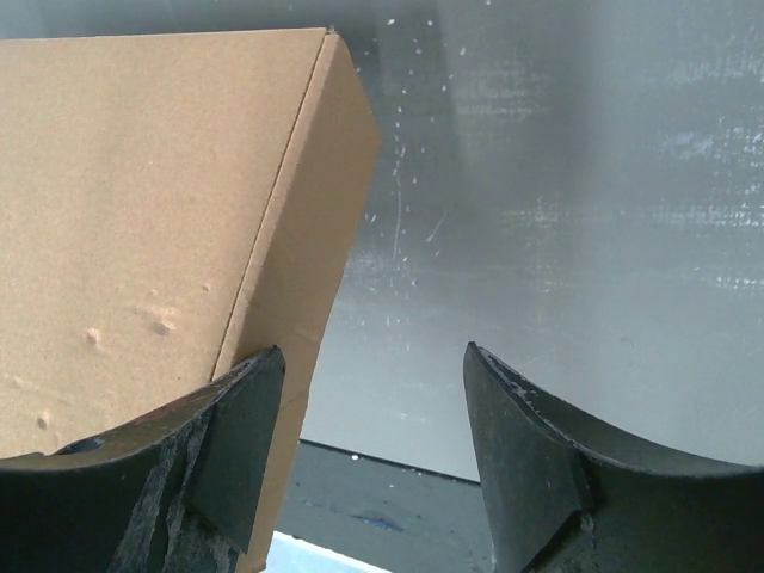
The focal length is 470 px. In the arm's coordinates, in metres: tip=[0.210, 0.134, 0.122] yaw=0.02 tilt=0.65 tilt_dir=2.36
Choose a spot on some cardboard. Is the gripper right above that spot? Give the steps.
Cardboard: pixel (186, 173)
Where the gripper would land: (473, 251)
Offset right in the picture ~ -0.070 m
Offset up in the picture ~ 0.050 m
Picture right, in the arm's axes = (cos(yaw), sin(yaw)) = (cos(0.02), sin(0.02)) = (1.000, 0.020)
Picture up, in the arm's axes = (-sin(yaw), cos(yaw)) = (-0.020, 1.000)
Move = offset right * picture right + offset up * picture up = -0.070 * (1.000, 0.020) + 0.050 * (-0.020, 1.000) = (-0.071, 0.049) m
Goal = tip + move = (0.210, 0.134) + (-0.071, 0.049) = (0.139, 0.183) m
Length of the move = sqrt((-0.071)**2 + 0.049**2) = 0.086 m
Lined up (within 0.02 m)? 0.086 >= 0.02, so no
